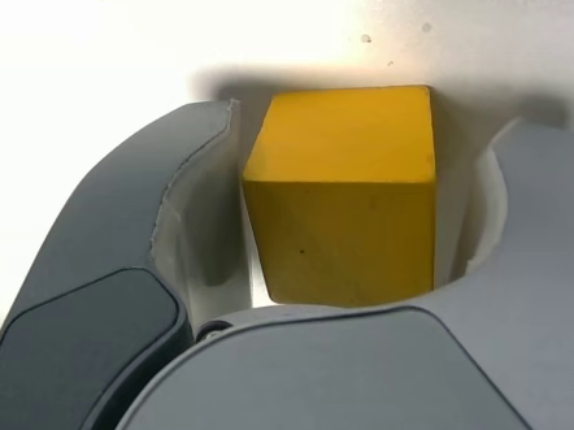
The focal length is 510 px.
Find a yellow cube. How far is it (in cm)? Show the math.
Pixel: (349, 199)
Edges: (246, 202), (436, 193)
Size in the image = √((436 − 246)² + (202 − 193)²) = 190 px
Actual size ≈ 3.9 cm
Distance from the camera = focal length × actual size ÷ size in the image = 510 × 3.9 ÷ 190 = 10.5 cm
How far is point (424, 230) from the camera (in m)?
0.103
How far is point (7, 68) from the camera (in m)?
0.162
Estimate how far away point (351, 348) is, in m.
0.057
